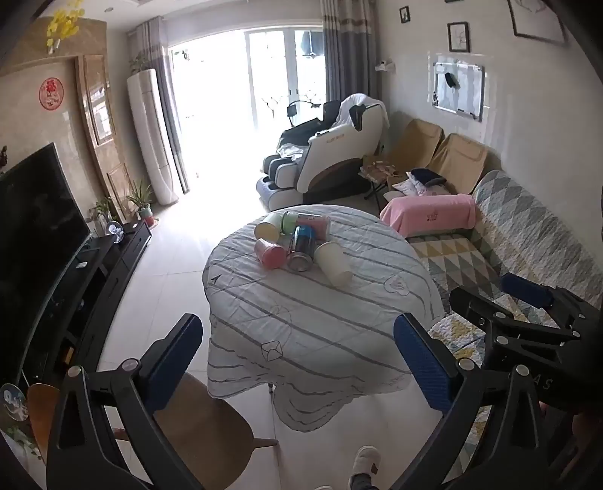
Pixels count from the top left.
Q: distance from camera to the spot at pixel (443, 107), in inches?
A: 54.0
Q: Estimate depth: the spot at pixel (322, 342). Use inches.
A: 16.4
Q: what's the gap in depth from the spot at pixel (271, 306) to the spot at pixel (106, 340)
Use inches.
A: 23.8
